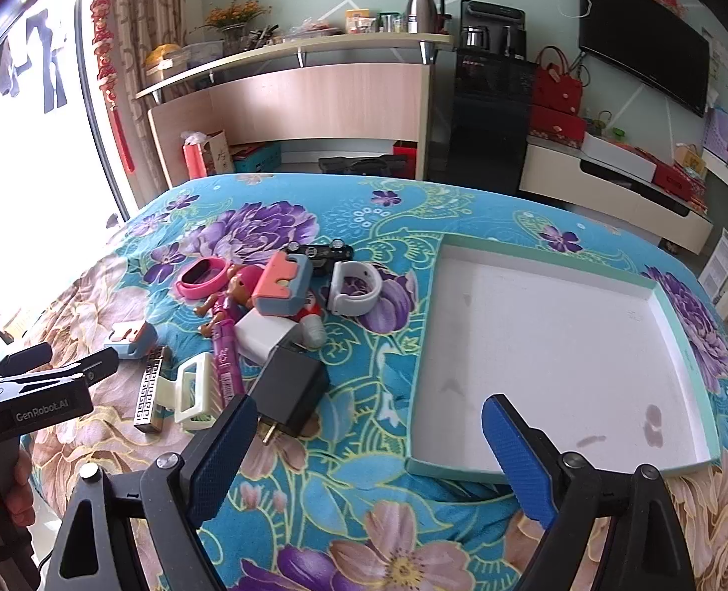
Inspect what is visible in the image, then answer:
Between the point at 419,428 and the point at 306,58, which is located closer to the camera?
the point at 419,428

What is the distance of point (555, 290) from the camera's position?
0.911 feet

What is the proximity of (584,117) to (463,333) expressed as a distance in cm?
164.3

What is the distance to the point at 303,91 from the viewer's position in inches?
48.96

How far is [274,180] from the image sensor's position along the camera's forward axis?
19.32 inches

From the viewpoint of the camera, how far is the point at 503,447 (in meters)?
0.09

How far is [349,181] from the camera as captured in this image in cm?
45.7

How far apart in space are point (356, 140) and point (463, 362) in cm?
158.5

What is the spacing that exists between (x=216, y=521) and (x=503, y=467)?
0.572ft

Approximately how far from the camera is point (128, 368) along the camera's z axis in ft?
0.73

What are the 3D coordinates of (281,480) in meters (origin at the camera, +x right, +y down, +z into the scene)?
(-0.053, 0.116, 0.163)

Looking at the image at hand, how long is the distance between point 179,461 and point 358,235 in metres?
0.31

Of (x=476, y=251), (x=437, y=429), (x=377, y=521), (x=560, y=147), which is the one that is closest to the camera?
(x=377, y=521)

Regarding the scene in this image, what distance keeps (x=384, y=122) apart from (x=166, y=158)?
3.532ft

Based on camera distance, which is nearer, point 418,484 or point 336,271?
point 418,484

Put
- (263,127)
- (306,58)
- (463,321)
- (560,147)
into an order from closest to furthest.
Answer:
(463,321) < (560,147) < (306,58) < (263,127)

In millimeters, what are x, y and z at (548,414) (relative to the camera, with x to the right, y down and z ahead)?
(137, 86, 183)

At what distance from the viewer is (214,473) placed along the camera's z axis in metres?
0.07

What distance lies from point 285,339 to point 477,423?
6.01 inches

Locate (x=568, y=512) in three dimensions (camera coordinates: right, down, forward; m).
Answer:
(0.047, 0.048, 0.044)

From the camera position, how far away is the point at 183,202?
18.42 inches

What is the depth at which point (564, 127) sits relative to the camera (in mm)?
1046

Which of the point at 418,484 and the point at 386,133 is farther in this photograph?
the point at 386,133
